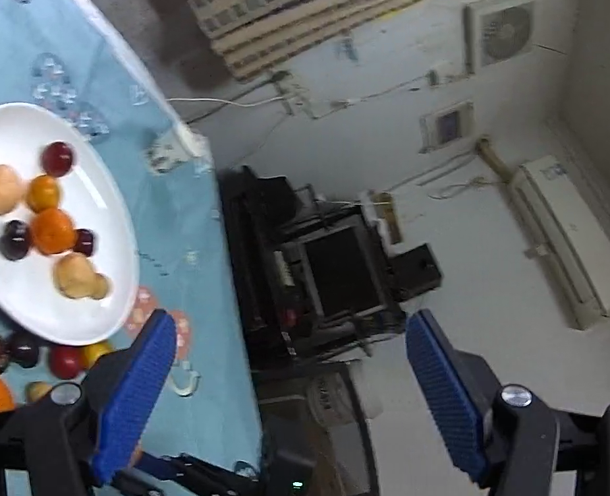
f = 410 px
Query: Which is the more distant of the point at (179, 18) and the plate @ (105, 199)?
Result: The point at (179, 18)
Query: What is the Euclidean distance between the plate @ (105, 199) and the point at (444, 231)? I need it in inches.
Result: 68.5in
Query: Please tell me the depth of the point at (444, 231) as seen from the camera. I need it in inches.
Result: 75.5in
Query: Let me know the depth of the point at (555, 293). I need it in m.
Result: 1.637m
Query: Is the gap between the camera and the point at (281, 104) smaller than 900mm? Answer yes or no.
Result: No
